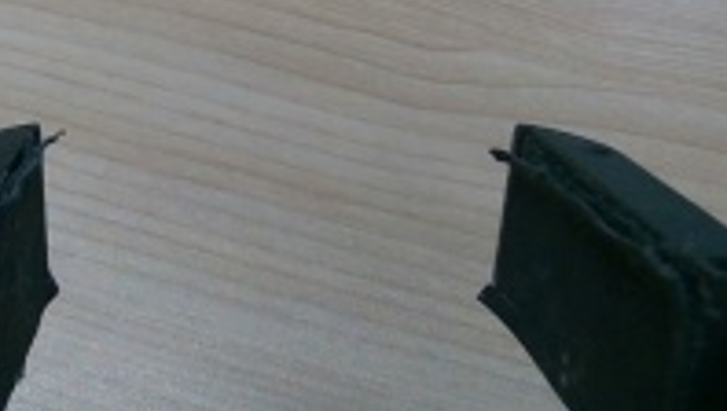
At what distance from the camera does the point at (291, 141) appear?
177 mm.
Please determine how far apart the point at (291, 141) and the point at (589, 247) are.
98 mm.
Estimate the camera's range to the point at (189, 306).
154 mm.
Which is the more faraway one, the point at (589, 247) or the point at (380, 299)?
The point at (380, 299).
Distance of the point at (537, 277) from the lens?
101 mm.
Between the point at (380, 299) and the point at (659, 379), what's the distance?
85 mm.
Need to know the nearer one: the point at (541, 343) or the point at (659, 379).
The point at (659, 379).
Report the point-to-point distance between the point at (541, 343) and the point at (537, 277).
8 mm.
